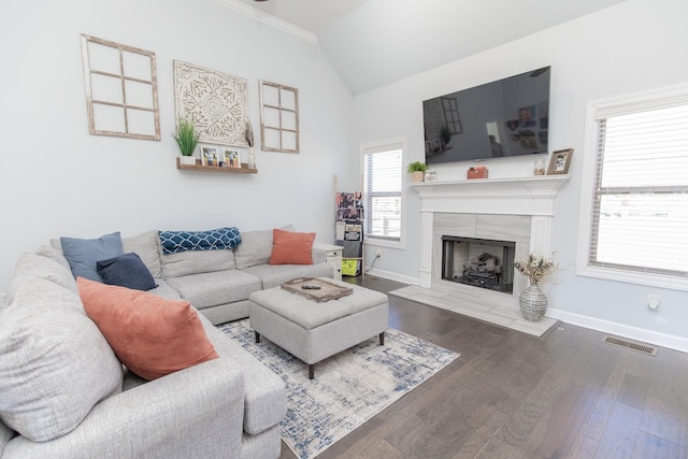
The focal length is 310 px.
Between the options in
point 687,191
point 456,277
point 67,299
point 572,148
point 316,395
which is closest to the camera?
point 67,299

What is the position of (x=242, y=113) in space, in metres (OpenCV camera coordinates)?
(-1.27, -1.45, 3.93)

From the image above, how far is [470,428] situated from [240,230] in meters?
3.28

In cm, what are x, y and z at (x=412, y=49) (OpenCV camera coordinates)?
(87, -229, 400)

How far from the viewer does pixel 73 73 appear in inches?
113

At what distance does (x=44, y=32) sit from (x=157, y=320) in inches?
128

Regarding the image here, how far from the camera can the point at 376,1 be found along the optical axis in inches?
146

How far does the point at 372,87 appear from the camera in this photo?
483 cm

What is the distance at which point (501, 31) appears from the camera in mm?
3355

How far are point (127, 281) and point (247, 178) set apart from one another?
195 centimetres

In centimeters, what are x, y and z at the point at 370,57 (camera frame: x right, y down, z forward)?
(37, -241, 439)

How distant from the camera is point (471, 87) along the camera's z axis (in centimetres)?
368

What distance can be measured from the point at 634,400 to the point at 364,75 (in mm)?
4602

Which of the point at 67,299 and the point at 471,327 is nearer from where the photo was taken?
the point at 67,299

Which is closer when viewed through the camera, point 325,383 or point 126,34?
point 325,383

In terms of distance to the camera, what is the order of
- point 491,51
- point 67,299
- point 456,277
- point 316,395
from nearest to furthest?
point 67,299 → point 316,395 → point 491,51 → point 456,277

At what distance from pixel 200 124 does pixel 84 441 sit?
3394 mm

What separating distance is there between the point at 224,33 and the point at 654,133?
14.6 feet

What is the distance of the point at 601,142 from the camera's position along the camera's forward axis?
288 centimetres

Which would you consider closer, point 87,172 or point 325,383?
point 325,383

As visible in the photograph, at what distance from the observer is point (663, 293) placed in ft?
8.61

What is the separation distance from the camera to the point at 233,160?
149 inches

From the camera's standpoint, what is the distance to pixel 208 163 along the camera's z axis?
360 centimetres
